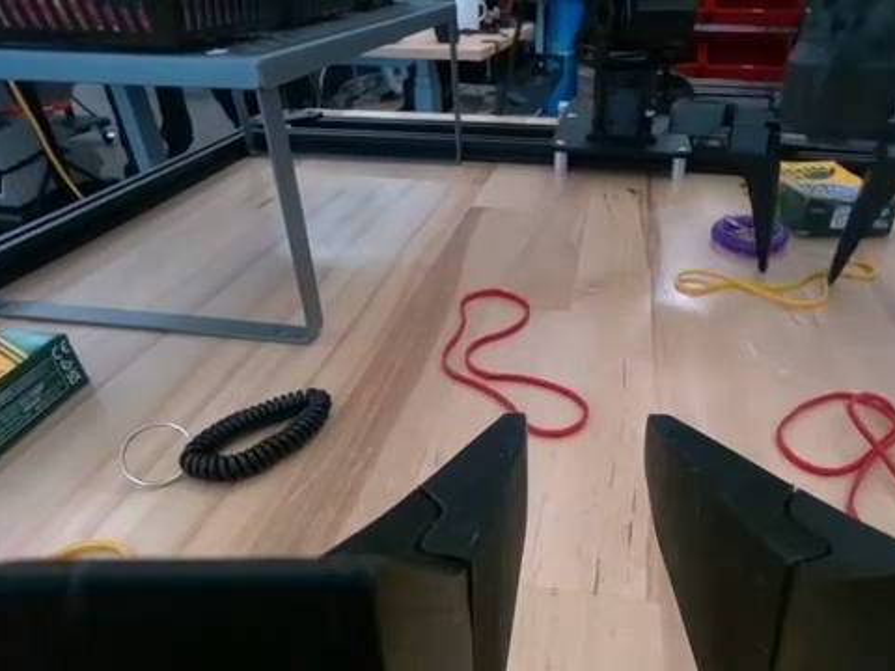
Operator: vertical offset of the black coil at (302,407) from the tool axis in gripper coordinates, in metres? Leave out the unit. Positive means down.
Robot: 0.061
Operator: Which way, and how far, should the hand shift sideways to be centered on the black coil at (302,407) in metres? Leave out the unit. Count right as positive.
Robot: -0.111
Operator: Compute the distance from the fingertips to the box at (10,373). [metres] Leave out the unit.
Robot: 0.260
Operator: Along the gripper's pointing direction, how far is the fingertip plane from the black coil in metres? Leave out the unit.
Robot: 0.139
